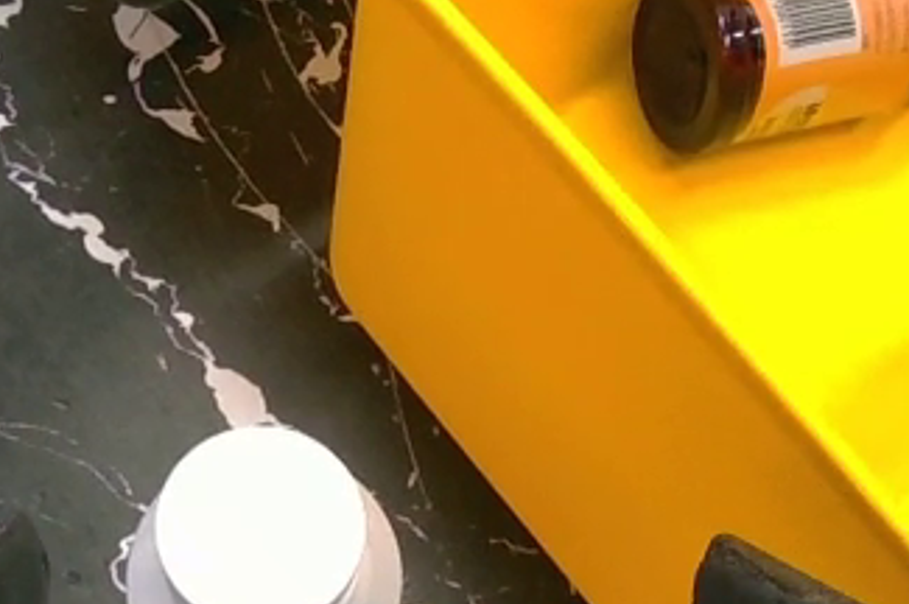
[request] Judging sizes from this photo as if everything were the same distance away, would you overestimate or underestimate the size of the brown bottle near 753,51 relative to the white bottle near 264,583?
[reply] underestimate
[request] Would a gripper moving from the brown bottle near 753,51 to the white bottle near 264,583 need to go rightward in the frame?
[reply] no
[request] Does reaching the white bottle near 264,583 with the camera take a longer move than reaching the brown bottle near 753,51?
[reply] no
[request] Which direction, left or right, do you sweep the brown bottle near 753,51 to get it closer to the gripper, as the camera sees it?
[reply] left
